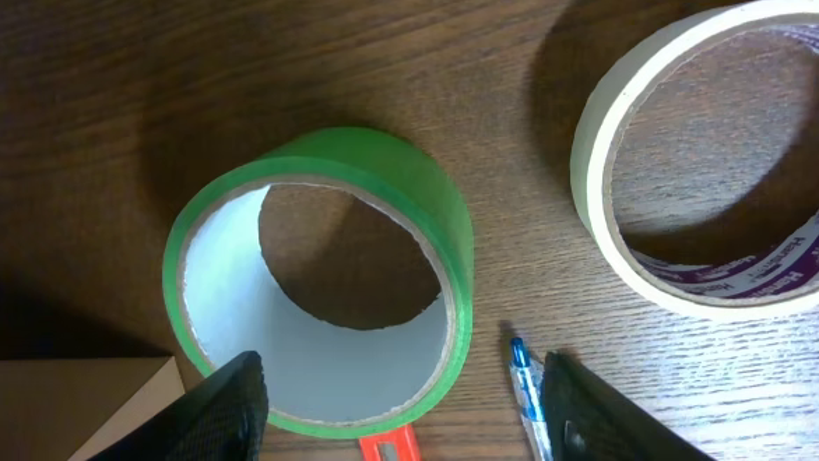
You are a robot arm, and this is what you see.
Is it an upward or downward move in the gripper's image to point at the green-edged tape roll at (357, 382)? Tell me briefly.
Move down in the image.
In this wrist-cam shot, is the green-edged tape roll at (357, 382) right of the fingers? Answer yes or no.
No
Say how far the tool tip is from the white tape roll at (772, 284). A rough figure will do. Tell me briefly.
I'd put it at 12 cm.
